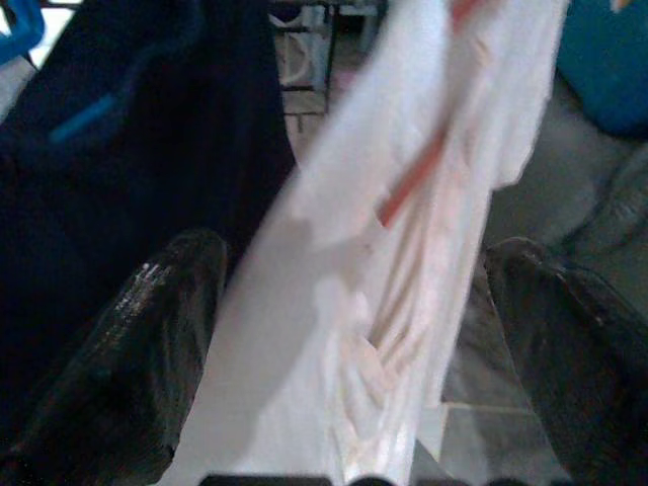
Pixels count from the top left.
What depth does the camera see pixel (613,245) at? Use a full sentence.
Looking through the camera, pixel (613,245) is about 0.584m away.
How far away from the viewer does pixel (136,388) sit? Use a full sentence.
The estimated depth of pixel (136,388) from the camera is 0.061m.
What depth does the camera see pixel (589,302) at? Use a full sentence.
The distance from the camera to pixel (589,302) is 0.070m.
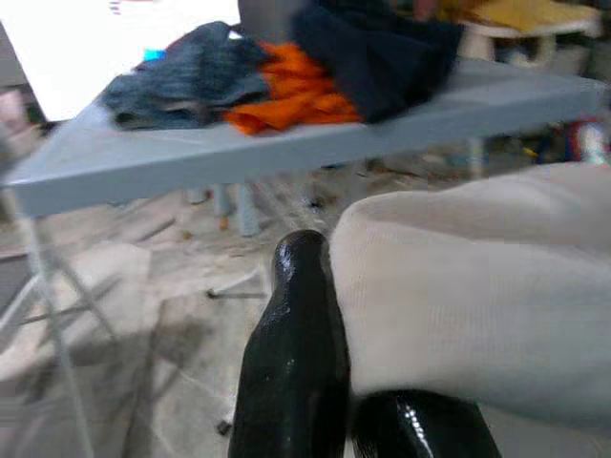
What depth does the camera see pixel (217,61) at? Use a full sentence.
Looking through the camera, pixel (217,61) is about 0.495m away.
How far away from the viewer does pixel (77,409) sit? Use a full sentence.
The estimated depth of pixel (77,409) from the camera is 0.789m.
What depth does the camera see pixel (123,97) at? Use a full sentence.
The distance from the camera to pixel (123,97) is 0.513m.
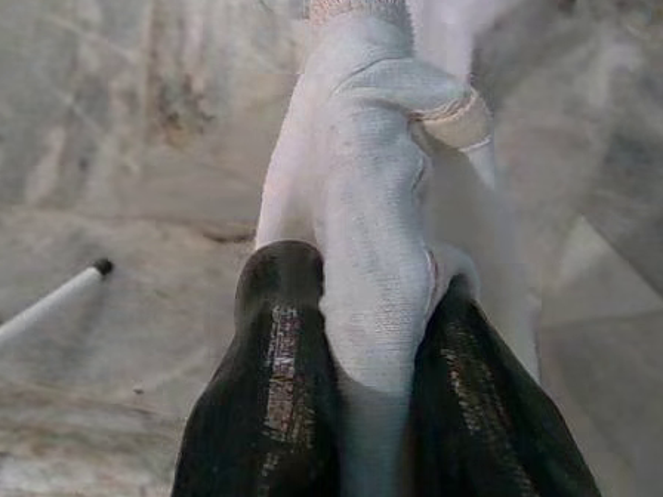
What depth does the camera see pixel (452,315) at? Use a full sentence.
Looking through the camera, pixel (452,315) is about 0.069m away.
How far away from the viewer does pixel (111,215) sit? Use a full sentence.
The estimated depth of pixel (111,215) from the camera is 0.993m.
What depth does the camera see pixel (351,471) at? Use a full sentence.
The distance from the camera to pixel (351,471) is 0.064m.
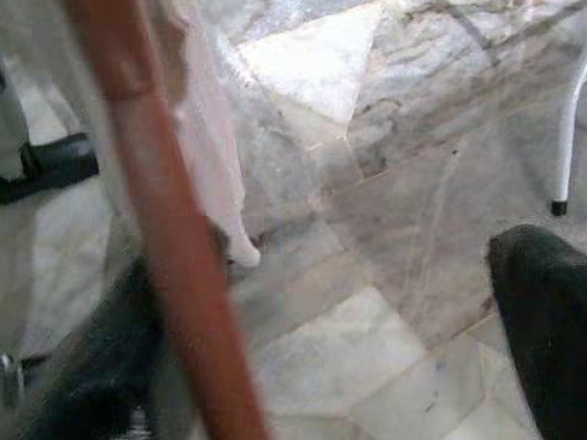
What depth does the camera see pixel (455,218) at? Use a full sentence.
Looking through the camera, pixel (455,218) is about 0.832m away.
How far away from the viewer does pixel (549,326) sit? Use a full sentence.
The estimated depth of pixel (549,326) from the camera is 0.073m.
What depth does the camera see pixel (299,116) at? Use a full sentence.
The distance from the camera to pixel (299,116) is 0.824m.
